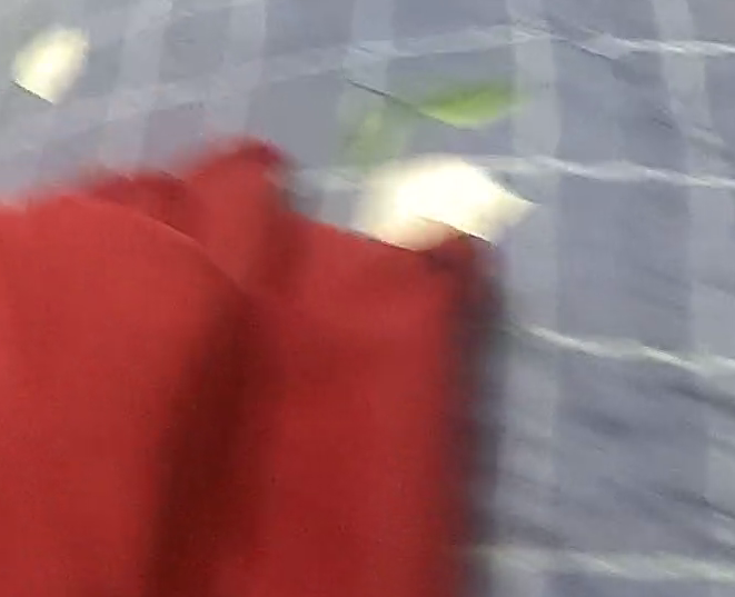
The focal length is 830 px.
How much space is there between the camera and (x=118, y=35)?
42.9cm

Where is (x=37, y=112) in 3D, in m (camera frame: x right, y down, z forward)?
(-0.181, -0.109, 0.432)

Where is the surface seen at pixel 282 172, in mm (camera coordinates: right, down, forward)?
(-32, -48, 312)

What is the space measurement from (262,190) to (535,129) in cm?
9.6

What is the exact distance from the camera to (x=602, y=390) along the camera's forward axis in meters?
0.227

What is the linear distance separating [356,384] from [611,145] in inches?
4.84

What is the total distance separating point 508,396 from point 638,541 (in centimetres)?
5.7

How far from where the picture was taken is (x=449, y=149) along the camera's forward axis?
11.42 inches

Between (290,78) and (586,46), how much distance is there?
0.412ft

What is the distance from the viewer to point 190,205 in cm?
28.6

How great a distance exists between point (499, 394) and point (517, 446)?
1.7 centimetres

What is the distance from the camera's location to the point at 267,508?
0.217 m

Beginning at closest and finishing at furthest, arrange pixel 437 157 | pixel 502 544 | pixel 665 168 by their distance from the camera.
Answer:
pixel 502 544
pixel 665 168
pixel 437 157

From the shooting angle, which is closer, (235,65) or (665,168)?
(665,168)

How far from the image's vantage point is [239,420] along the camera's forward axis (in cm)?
23.4

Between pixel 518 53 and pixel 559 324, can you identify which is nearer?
pixel 559 324

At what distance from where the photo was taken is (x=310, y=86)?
34.0cm

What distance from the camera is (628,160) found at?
261 mm

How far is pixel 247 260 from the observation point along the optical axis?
0.870 ft

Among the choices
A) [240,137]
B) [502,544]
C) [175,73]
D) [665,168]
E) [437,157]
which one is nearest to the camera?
[502,544]

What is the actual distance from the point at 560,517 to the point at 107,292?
154 millimetres

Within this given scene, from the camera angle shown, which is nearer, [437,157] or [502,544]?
[502,544]

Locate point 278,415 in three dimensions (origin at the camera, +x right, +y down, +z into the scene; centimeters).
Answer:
(-2.5, 3.2, 22.7)
